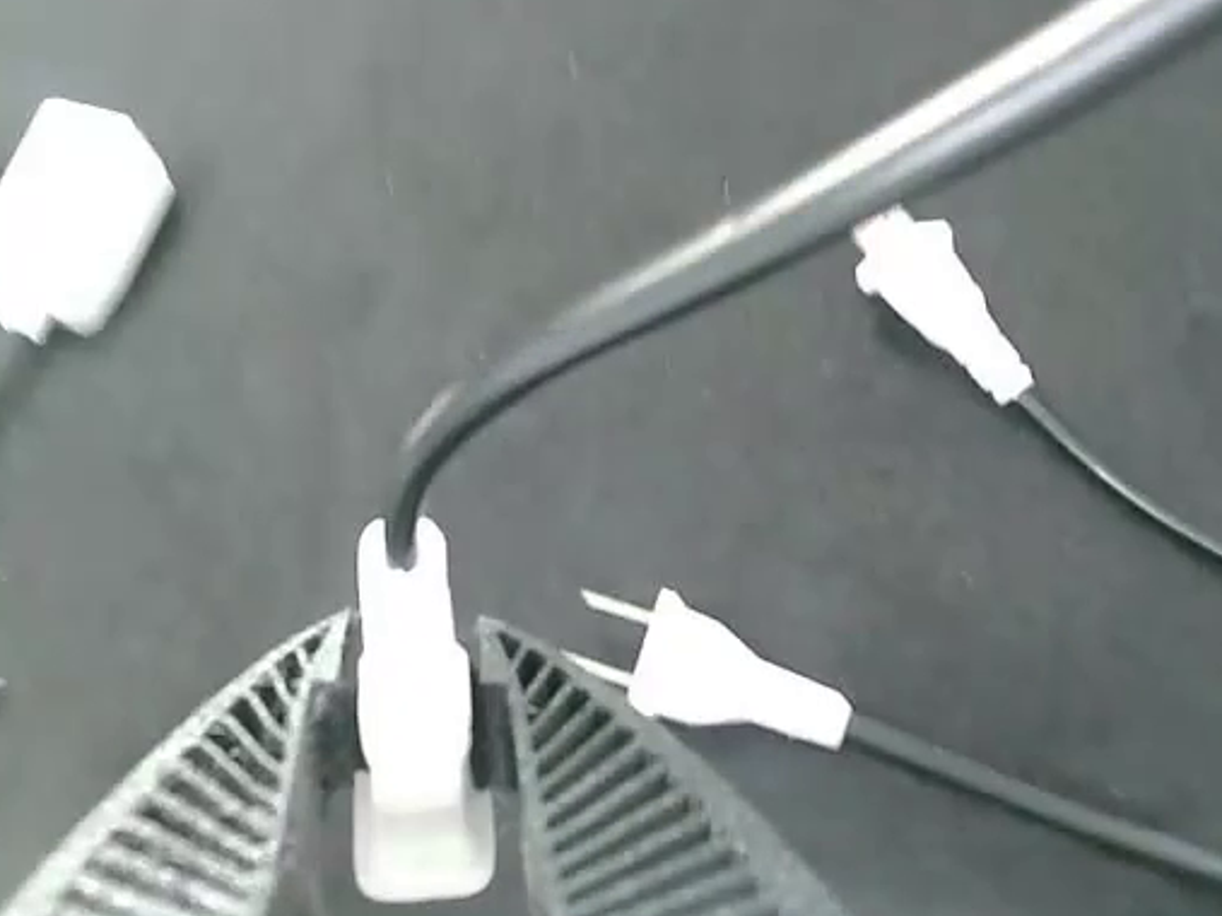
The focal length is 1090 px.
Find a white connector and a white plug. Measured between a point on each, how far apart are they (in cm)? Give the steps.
White connector: pixel (425, 842), depth ~ 11.6 cm
White plug: pixel (83, 196), depth ~ 27.4 cm
Gap across the image ~ 14.8 cm
Depth gap = 27.4 - 11.6 = 15.8 cm
Straight-line distance = sqrt(gap across the image**2 + depth gap**2) = sqrt(14.8**2 + 15.8**2) = 21.6 cm
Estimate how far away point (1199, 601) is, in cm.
20.0
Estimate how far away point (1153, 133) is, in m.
0.241
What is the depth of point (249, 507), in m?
0.252
